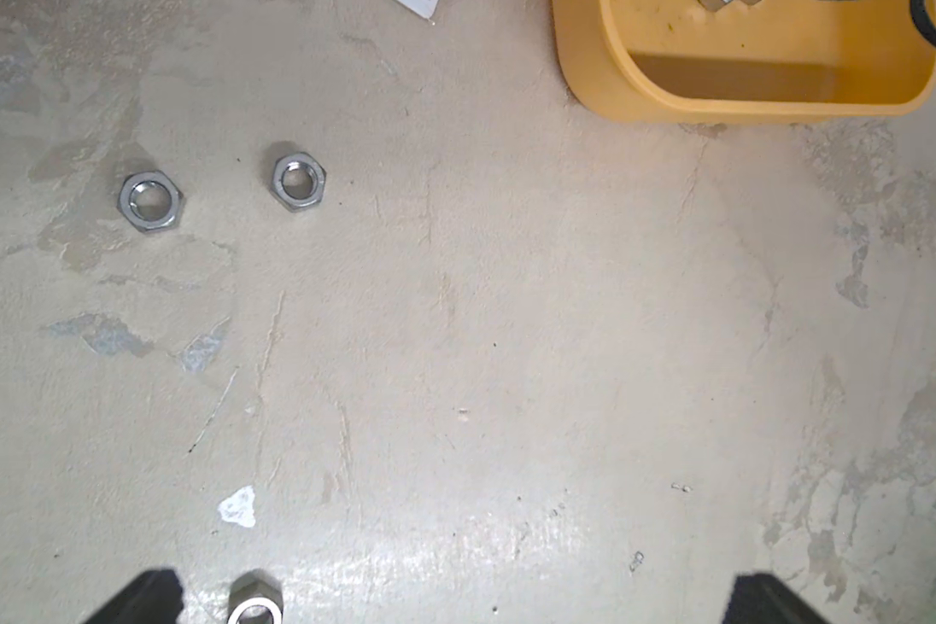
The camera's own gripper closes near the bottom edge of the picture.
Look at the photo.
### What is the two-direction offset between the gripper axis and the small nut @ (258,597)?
left by 91 millimetres, down by 146 millimetres

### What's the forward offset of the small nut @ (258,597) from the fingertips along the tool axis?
105 millimetres

